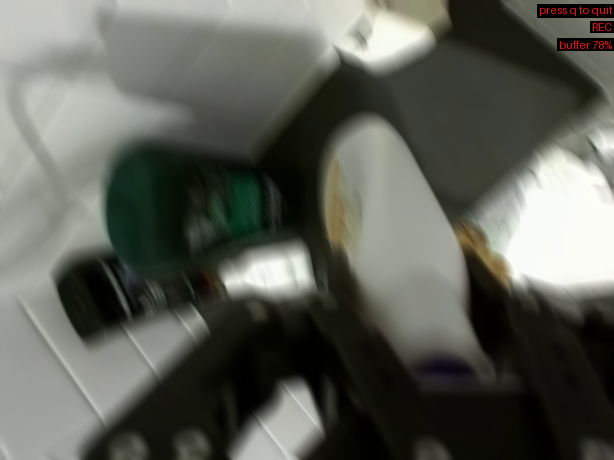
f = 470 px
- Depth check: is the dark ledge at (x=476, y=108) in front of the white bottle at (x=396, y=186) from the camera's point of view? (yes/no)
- no
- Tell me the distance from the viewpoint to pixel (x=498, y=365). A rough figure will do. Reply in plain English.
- Pixel (x=498, y=365) sits about 13 centimetres away.
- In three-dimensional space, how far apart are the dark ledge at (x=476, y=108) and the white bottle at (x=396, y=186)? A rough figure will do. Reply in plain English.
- approx 30 centimetres
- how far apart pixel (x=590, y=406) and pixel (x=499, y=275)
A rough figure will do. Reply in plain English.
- Just about 107 centimetres.
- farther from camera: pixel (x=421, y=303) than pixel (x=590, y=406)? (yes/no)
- yes
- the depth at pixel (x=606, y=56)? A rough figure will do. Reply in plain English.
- The depth is 32 centimetres.
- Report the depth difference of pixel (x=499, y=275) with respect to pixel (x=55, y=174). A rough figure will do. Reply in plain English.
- About 75 centimetres further away.
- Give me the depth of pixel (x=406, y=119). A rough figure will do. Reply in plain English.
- It's 45 centimetres away.
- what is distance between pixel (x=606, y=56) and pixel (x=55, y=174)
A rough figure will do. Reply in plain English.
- Around 39 centimetres, point to point.
